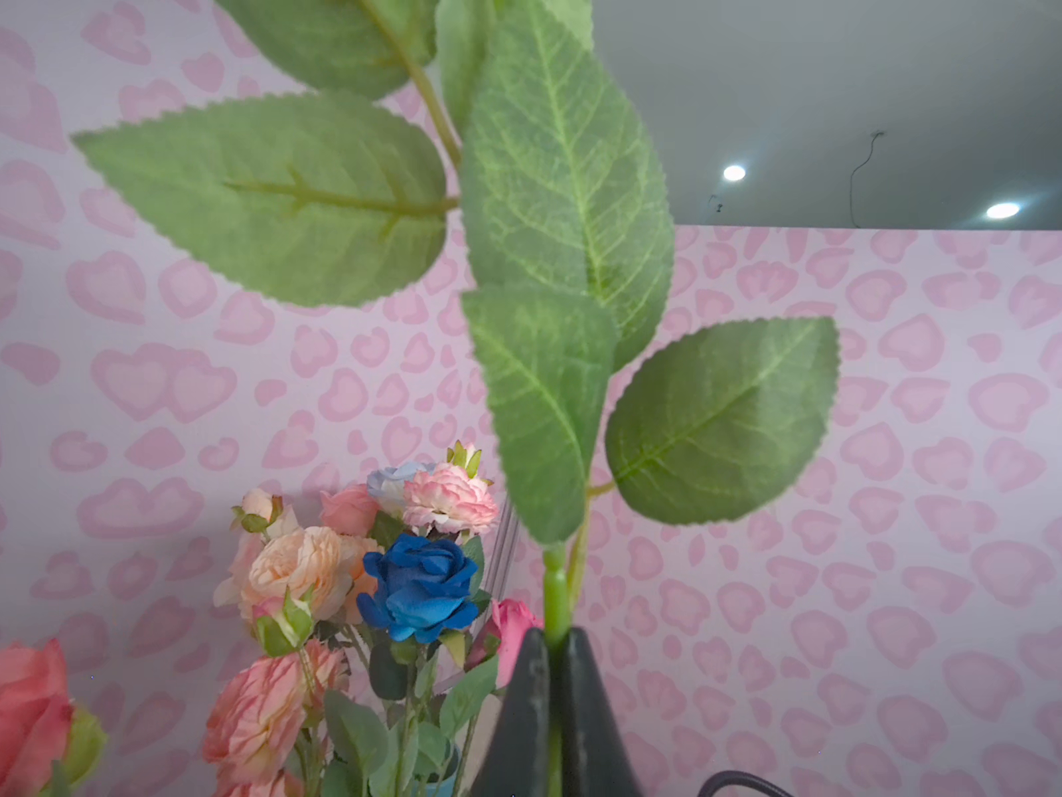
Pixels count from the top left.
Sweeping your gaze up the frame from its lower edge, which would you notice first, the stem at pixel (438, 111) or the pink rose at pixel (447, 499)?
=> The pink rose.
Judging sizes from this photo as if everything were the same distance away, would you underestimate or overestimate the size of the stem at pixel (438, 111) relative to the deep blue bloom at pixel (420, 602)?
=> Overestimate.
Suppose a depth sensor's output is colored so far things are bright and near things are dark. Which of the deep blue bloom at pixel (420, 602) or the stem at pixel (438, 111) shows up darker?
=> The stem.
